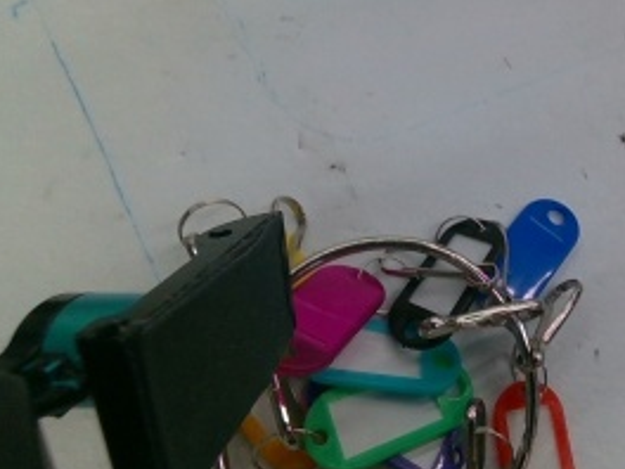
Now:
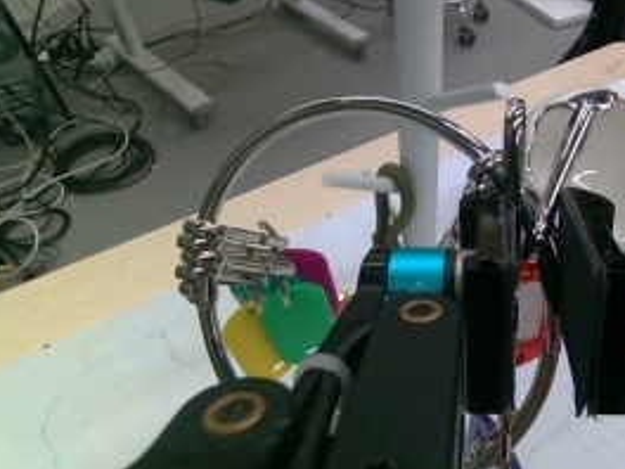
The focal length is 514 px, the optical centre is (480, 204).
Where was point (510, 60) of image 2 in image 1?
out of view
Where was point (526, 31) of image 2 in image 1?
out of view
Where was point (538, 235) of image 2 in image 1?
moved
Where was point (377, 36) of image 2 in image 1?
out of view
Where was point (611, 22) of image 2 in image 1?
out of view
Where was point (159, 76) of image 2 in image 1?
out of view
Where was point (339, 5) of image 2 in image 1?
out of view
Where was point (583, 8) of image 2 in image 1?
out of view
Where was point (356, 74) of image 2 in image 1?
out of view
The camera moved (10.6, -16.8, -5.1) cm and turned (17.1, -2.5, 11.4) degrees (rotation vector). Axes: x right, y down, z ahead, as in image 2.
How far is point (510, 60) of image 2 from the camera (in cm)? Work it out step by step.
In image 1: out of view, so can't triangulate
Estimated depth ≈ 186.8 cm
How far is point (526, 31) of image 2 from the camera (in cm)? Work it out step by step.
In image 1: out of view, so can't triangulate
Estimated depth ≈ 203.8 cm
